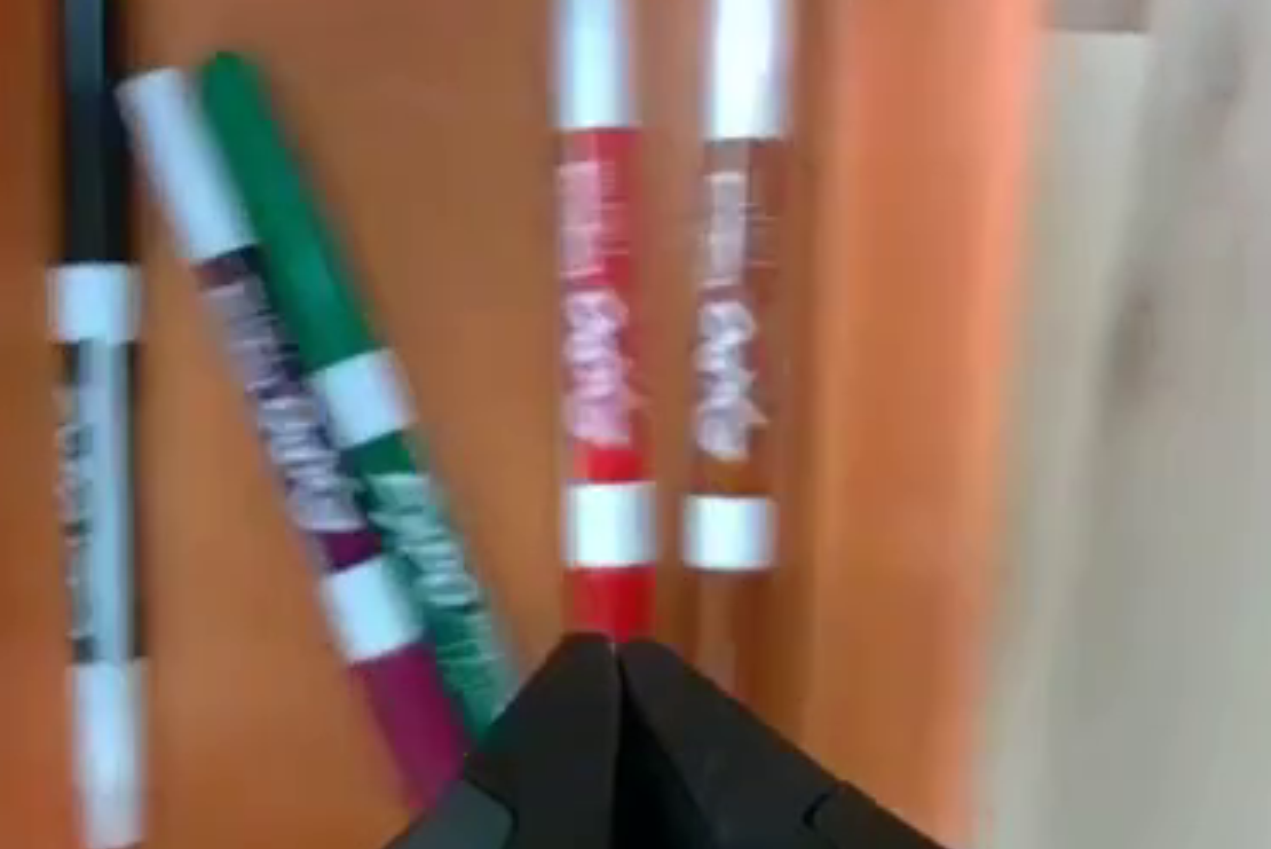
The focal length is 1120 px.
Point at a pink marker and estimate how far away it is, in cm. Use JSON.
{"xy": [362, 589], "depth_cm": 15.8}
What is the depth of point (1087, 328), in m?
0.156
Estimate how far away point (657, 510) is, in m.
0.158
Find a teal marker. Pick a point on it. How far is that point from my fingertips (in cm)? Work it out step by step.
Where the fingertips would meet: pixel (630, 699), depth ≈ 11.0 cm
Teal marker: pixel (355, 376), depth ≈ 15.4 cm
Ahead = object depth - fingertip depth = 15.4 - 11.0 = 4.4 cm
Right of the fingertips ≈ -3.4 cm
Down from the fingertips ≈ -3.7 cm
Total distance = √(ahead² + right² + down²) = √(4.4² + (-3.4)² + (-3.7)²) = 6.7 cm
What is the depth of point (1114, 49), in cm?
15.2
